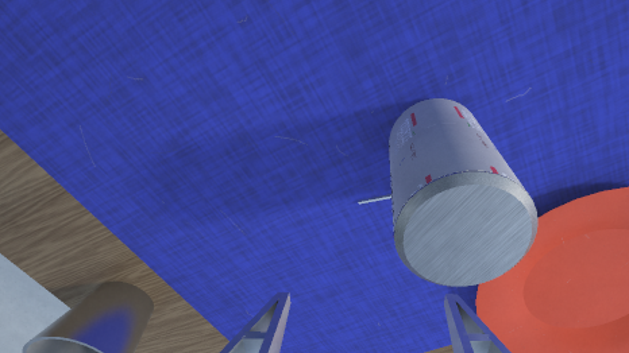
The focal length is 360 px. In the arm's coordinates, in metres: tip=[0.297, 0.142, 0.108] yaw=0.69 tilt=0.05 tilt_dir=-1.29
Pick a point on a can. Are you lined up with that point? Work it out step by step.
Can: at (455, 198)
Going straight down, the gripper lands at: (374, 117)
Gap right in the picture ≈ 0.036 m
Gap up in the picture ≈ 0.004 m
Picture right, in the arm's axes = (cos(yaw), sin(yaw)) = (cos(0.69), sin(0.69)) = (0.771, 0.637)
Picture up, in the arm's axes = (-sin(yaw), cos(yaw)) = (-0.637, 0.771)
Move = gap right · picture right + gap up · picture up = 0.036 · (0.771, 0.637) + 0.004 · (-0.637, 0.771) = (0.025, 0.026) m
Goal = tip + move = (0.297, 0.142) + (0.025, 0.026) = (0.322, 0.168) m
Distance to move = √(0.025² + 0.026²) = 0.036 m
Lined up (within 0.02 m)? 0.036 ≥ 0.02, so no
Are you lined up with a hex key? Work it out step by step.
Hex key: at (374, 198)
Going straight down, the gripper lands at: (374, 117)
Gap right in the picture ≈ 0.002 m
Gap up in the picture ≈ -0.067 m
Picture right, in the arm's axes = (cos(yaw), sin(yaw)) = (cos(0.69), sin(0.69)) = (0.771, 0.637)
Picture up, in the arm's axes = (-sin(yaw), cos(yaw)) = (-0.637, 0.771)
Move = gap right · picture right + gap up · picture up = 0.002 · (0.771, 0.637) + (-0.067) · (-0.637, 0.771) = (0.044, -0.050) m
Goal = tip + move = (0.297, 0.142) + (0.044, -0.050) = (0.341, 0.092) m
Distance to move = √(0.044² + (-0.050)²) = 0.067 m
Lined up (within 0.02 m)? 0.067 ≥ 0.02, so no
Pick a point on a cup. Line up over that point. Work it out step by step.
Cup: at (99, 329)
Going straight down, the gripper lands at: (374, 117)
Gap right in the picture ≈ -0.228 m
Gap up in the picture ≈ -0.167 m
Picture right, in the arm's axes = (cos(yaw), sin(yaw)) = (cos(0.69), sin(0.69)) = (0.771, 0.637)
Picture up, in the arm's axes = (-sin(yaw), cos(yaw)) = (-0.637, 0.771)
Move = gap right · picture right + gap up · picture up = -0.228 · (0.771, 0.637) + (-0.167) · (-0.637, 0.771) = (-0.069, -0.274) m
Goal = tip + move = (0.297, 0.142) + (-0.069, -0.274) = (0.228, -0.132) m
Distance to move = √((-0.069)² + (-0.274)²) = 0.283 m
Lined up before the move (within 0.02 m)? 0.283 ≥ 0.02, so no
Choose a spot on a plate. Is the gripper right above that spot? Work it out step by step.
Plate: at (612, 276)
Going straight down, the gripper lands at: (374, 117)
Gap right in the picture ≈ 0.221 m
Gap up in the picture ≈ -0.144 m
Picture right, in the arm's axes = (cos(yaw), sin(yaw)) = (cos(0.69), sin(0.69)) = (0.771, 0.637)
Picture up, in the arm's axes = (-sin(yaw), cos(yaw)) = (-0.637, 0.771)
Move = gap right · picture right + gap up · picture up = 0.221 · (0.771, 0.637) + (-0.144) · (-0.637, 0.771) = (0.262, 0.030) m
Goal = tip + move = (0.297, 0.142) + (0.262, 0.030) = (0.559, 0.172) m
Distance to move = √(0.262² + 0.030²) = 0.264 m
Lined up (within 0.02 m)? 0.264 ≥ 0.02, so no
